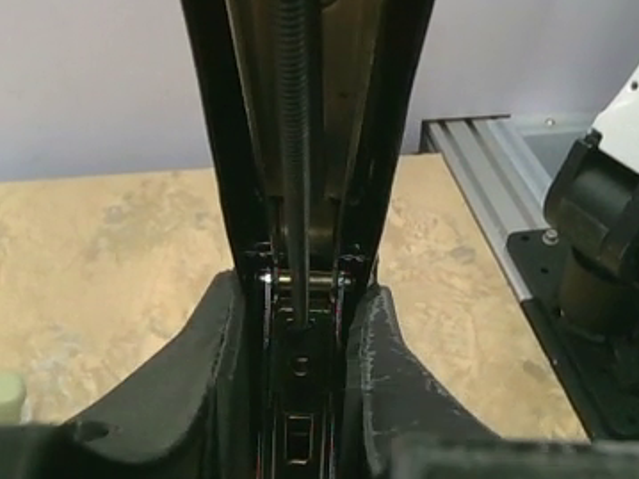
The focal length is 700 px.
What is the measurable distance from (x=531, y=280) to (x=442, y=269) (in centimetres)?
7.1

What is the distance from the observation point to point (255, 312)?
128 mm

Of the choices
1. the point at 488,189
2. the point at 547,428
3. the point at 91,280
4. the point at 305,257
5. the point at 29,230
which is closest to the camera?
the point at 305,257

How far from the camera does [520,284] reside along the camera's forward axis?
55.6 cm

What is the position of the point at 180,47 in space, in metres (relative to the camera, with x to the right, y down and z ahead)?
(-0.127, -0.177, 0.630)

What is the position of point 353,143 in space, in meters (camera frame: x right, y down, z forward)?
(0.005, -0.013, 0.095)

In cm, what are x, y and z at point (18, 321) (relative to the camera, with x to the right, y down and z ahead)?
(-21.9, 5.9, 51.8)

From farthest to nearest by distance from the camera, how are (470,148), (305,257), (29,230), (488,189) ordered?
(470,148), (488,189), (29,230), (305,257)

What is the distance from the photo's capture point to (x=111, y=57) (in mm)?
629

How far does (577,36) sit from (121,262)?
0.500 metres

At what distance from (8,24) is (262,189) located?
587 millimetres

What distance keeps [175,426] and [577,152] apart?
0.410m

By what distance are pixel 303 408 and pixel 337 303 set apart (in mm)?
20

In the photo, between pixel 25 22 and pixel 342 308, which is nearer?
pixel 342 308

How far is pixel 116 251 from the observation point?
580 millimetres

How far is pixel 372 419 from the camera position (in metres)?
0.082

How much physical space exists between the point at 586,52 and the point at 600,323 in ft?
1.156

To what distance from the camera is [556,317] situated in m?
0.512

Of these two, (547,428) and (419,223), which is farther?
(419,223)

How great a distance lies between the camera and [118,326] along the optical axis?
51.7cm

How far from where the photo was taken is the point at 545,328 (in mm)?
513

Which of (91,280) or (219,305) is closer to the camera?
(219,305)

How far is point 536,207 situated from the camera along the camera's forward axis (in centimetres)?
62.8
